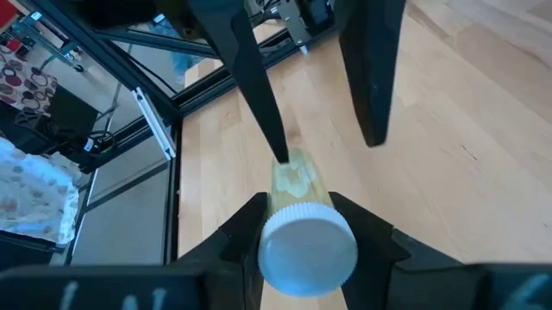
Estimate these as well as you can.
Where along the depth axis is the pale green bottle at (297, 180), counting from the camera? (in centimetres) Format: JSON
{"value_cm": 9.9}

Between point (484, 231) and point (111, 90), which is at greater depth? Format: JSON
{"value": "point (111, 90)"}

I'm wondering how far point (244, 43) is from the pale green bottle at (297, 180). (in centimetres) Format: JSON
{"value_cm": 5.3}

how far away is point (342, 280) from point (255, 99)
(in centimetres) Format: JSON
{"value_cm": 6.8}

Of point (342, 280) and point (84, 39), which has the smaller depth? Format: JSON
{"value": "point (342, 280)"}

Point (244, 43) or point (140, 74), farther from camera? Format: JSON
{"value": "point (140, 74)"}

Work out how far point (484, 231) is from point (84, 39). (in centimetres) Format: JSON
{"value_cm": 59.7}

what depth is point (255, 99) at
(in centimetres) Format: JSON
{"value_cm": 10.6}

